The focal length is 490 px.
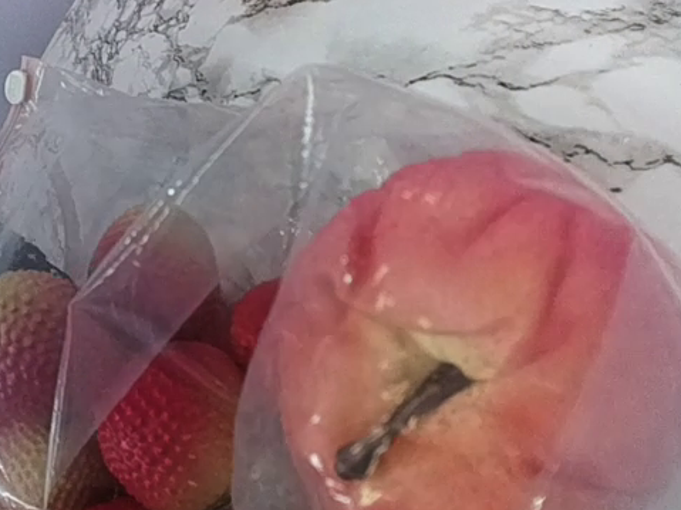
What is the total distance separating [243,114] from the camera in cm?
19.8

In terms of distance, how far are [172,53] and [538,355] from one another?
26.5 centimetres

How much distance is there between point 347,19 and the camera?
17.7cm

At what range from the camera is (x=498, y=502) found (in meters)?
0.076

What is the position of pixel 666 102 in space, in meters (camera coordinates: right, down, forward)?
(0.082, -0.038, 0.100)

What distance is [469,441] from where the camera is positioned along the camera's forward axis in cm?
7.8

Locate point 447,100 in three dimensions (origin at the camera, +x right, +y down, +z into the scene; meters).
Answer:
(0.032, -0.046, 0.140)

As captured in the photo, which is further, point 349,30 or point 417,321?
point 349,30

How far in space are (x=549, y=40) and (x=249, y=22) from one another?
15.1 cm

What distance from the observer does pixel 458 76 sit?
139mm

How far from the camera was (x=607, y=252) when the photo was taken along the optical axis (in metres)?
0.088

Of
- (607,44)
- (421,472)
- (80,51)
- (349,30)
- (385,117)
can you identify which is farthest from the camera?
(80,51)

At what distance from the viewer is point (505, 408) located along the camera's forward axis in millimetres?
80

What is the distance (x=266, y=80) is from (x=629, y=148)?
0.144 metres

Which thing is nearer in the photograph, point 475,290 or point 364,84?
point 475,290

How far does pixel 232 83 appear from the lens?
0.690ft

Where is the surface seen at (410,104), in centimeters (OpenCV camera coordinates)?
(2.2, -4.7, 14.8)

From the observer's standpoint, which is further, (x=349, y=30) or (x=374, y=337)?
(x=349, y=30)

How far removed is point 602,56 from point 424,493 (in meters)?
0.116

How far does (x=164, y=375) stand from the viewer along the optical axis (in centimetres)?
11.1

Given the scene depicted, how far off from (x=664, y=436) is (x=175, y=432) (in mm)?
108

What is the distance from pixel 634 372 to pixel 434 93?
0.319ft

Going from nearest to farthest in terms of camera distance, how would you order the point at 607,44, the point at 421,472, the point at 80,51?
the point at 421,472 → the point at 607,44 → the point at 80,51
